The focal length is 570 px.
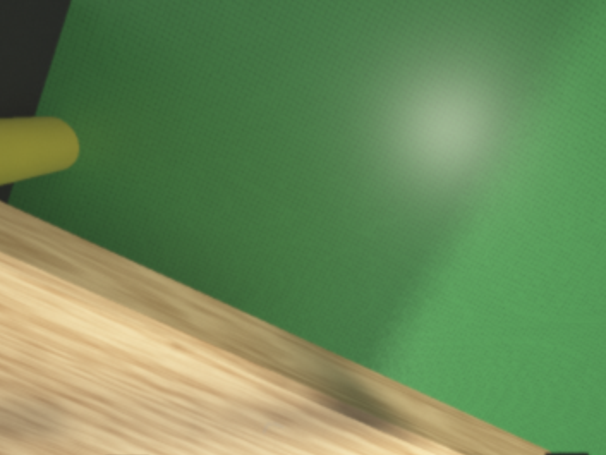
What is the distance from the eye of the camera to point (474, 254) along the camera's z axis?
3.461ft

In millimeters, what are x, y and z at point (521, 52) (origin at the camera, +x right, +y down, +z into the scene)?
(373, -288, 983)

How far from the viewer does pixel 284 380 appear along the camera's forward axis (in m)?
0.13

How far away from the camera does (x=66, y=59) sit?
1036 mm

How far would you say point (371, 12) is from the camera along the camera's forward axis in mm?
988

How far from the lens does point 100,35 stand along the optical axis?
1.02 metres

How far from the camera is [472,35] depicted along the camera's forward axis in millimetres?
983

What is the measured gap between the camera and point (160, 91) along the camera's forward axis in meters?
1.04

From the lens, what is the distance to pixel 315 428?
131 millimetres

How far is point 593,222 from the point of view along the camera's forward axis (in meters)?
1.03

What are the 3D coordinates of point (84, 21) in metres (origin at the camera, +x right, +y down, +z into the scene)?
(-0.344, -0.321, 1.023)
